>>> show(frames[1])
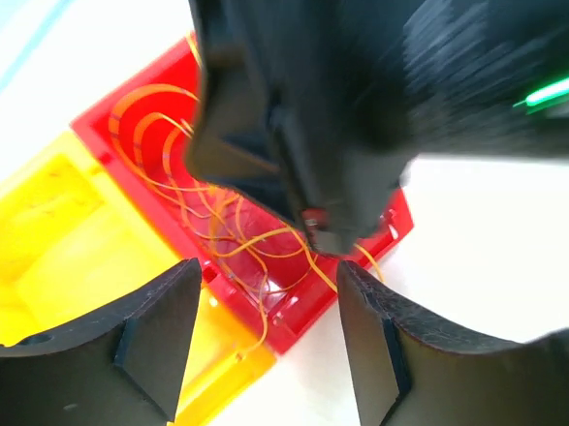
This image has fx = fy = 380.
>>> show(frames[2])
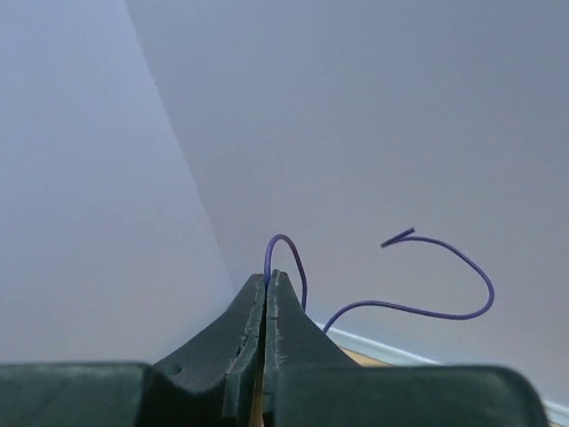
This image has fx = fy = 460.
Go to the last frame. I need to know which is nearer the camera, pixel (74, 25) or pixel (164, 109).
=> Pixel (74, 25).
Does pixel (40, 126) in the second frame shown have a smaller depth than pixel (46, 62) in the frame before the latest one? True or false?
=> False.
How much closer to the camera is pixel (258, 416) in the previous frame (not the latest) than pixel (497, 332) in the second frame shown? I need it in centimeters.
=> 42.0 cm.
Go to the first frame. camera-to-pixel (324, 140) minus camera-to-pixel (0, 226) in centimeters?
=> Approximately -13.8 cm.
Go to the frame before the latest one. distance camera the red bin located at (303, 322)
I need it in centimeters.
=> Approximately 22.4 cm.
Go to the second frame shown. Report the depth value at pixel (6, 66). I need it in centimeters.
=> Approximately 61.0 cm.
